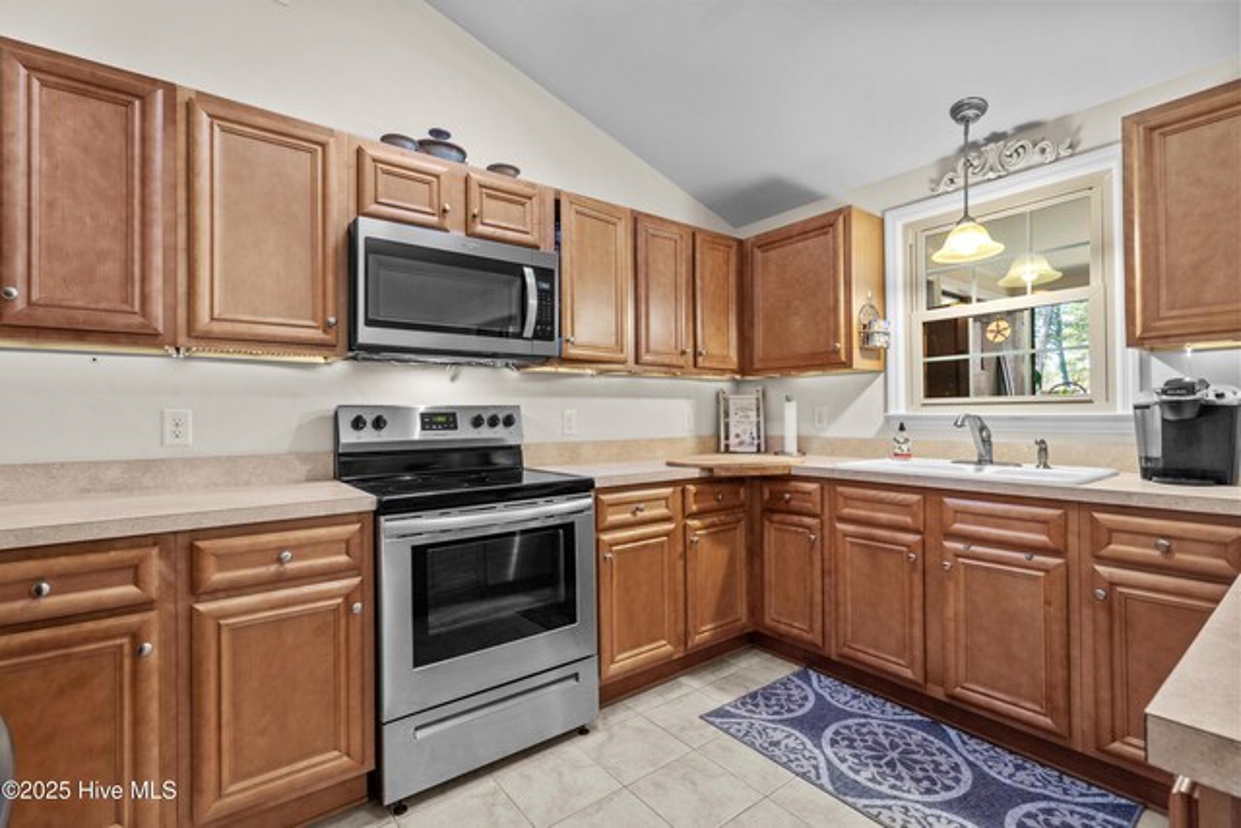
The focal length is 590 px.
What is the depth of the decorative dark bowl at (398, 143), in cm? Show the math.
Edge pixels: (380, 136), (418, 147)
Actual span: about 15.1 cm
Span in the image = sqrt((418 - 380)^2 + (147 - 136)^2) = 40 px
Distance from the camera = focal length * actual span / span in the image = 590 * 15.1 / 40 = 222.7 cm
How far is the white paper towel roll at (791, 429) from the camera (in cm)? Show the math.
Edge pixels: (790, 396), (790, 455)
Actual span: about 33.6 cm
Span in the image = 455 - 396 = 59 px
Distance from the camera = focal length * actual span / span in the image = 590 * 33.6 / 59 = 336.0 cm
